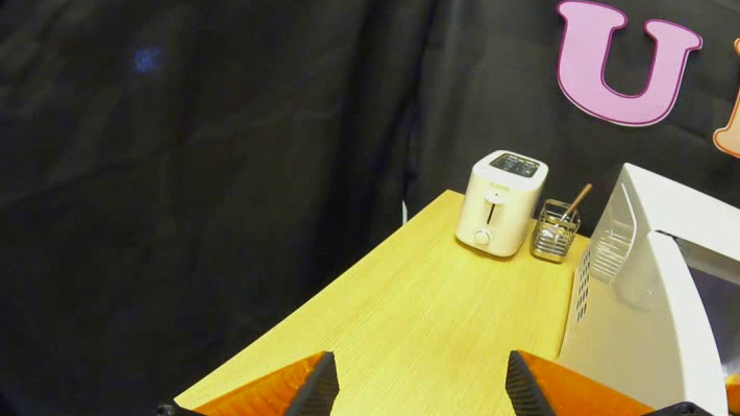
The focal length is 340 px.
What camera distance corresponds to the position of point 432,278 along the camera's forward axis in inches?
19.29

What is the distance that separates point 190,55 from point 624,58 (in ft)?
2.522

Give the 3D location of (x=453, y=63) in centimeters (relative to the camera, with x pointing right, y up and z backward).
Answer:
(18.3, 38.6, -69.2)

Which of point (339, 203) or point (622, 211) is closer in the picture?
point (622, 211)

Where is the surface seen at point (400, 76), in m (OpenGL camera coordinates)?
(0.060, 0.338, -0.700)

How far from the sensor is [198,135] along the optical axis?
379 mm

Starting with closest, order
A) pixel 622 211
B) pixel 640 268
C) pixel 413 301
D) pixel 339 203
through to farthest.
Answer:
1. pixel 640 268
2. pixel 622 211
3. pixel 413 301
4. pixel 339 203

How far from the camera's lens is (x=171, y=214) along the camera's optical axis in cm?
38.1

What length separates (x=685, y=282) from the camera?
0.152 meters

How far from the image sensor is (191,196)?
15.68 inches

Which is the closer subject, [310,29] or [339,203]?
[310,29]

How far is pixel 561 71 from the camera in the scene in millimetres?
587

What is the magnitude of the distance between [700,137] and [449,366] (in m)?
0.695

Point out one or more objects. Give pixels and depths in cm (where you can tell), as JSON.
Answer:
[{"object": "microwave", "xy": [696, 268]}, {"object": "white toaster", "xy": [500, 202], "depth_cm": 50.9}, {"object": "wire utensil holder", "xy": [556, 233]}]

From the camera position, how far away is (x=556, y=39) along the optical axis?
22.01 inches

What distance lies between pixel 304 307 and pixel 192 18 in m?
0.442

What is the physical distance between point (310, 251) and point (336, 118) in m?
0.275

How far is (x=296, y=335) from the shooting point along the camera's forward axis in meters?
0.368
